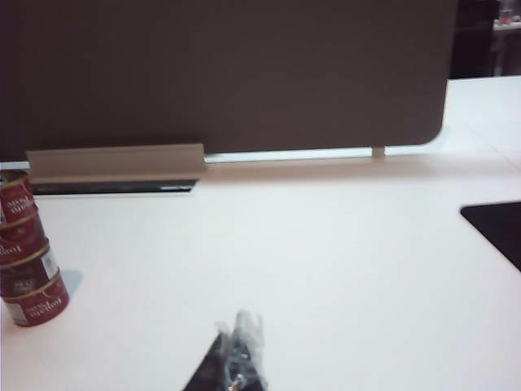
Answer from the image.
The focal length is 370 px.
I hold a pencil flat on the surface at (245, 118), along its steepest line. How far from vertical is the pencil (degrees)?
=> 3 degrees.
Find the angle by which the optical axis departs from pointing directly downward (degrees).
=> 65 degrees.
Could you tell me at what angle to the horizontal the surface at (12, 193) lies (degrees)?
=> 82 degrees.
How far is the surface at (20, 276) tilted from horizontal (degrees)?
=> 90 degrees.
